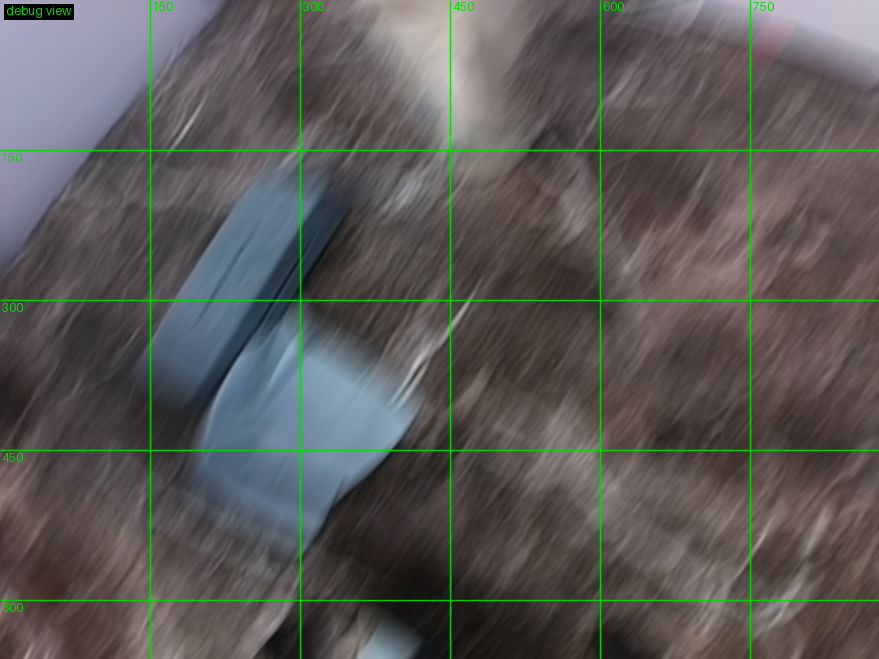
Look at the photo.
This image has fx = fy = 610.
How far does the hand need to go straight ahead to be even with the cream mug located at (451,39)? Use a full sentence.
In the gripper's forward direction, the gap from the tips to the cream mug located at (451,39) measures 0.249m.
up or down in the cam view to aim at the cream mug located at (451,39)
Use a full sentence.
Aiming the end effector at the cream mug located at (451,39) requires, in the camera image, a move up.
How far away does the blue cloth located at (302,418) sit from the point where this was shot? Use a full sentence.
Along the camera's viewing axis, the blue cloth located at (302,418) is 0.351m out.
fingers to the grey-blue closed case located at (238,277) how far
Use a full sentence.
The straight-line distance between the gripper tips and the grey-blue closed case located at (238,277) is 0.316m.
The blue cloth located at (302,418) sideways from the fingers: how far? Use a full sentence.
The left/right gap between the gripper fingers and the blue cloth located at (302,418) measures 0.091m left.
